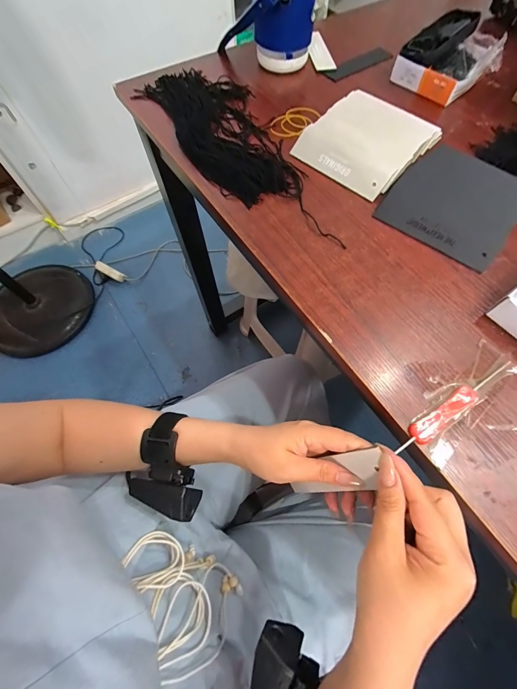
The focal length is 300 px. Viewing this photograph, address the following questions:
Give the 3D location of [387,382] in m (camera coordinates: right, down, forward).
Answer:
(0.109, 0.032, 0.255)

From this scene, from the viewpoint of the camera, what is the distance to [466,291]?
0.295 metres

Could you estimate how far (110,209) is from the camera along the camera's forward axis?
1.280 metres

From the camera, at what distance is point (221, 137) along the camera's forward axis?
15.50 inches

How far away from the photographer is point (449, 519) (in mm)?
196

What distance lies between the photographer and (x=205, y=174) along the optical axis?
1.204 ft

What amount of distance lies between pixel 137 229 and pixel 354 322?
126.5cm

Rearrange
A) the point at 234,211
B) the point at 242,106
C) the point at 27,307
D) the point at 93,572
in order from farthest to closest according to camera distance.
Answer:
the point at 27,307 > the point at 242,106 > the point at 234,211 > the point at 93,572

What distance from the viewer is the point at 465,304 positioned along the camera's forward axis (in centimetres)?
28.8

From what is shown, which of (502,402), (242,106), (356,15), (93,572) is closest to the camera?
(93,572)

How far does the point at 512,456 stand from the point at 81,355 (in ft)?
3.889

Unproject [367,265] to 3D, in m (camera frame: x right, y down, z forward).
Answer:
(0.112, -0.081, 0.309)

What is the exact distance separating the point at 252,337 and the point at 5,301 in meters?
0.899

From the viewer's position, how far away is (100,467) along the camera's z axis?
11.58 inches

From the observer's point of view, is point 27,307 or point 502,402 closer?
point 502,402

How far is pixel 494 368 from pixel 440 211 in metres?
0.174

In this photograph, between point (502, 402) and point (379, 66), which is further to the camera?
point (379, 66)

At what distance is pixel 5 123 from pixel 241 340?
3.117ft

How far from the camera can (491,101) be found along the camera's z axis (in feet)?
1.451

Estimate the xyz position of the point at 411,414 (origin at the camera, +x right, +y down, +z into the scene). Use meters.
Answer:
(0.122, 0.056, 0.242)

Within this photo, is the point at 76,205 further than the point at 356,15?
Yes

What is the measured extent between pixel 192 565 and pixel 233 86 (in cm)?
62.3

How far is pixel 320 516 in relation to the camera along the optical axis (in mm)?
424
